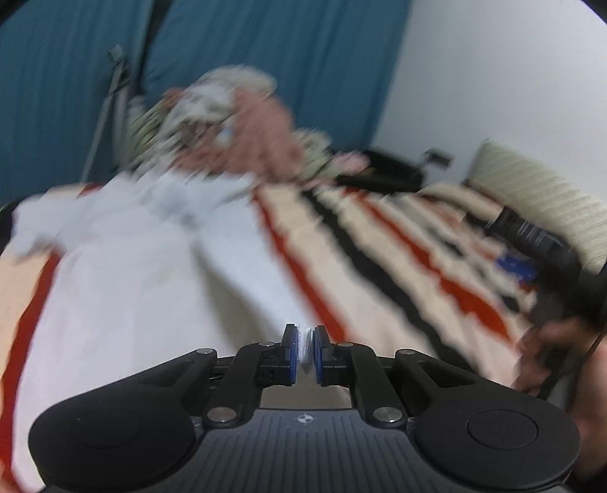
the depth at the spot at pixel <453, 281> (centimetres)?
About 62.1 cm.

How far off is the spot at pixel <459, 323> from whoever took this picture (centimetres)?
About 49.8 cm.

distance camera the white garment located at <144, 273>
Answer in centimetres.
About 36.4 cm.

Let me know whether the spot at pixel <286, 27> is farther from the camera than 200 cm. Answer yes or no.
No.

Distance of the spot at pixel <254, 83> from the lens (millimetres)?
About 1171 mm.

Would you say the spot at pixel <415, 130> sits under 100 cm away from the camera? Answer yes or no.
No.

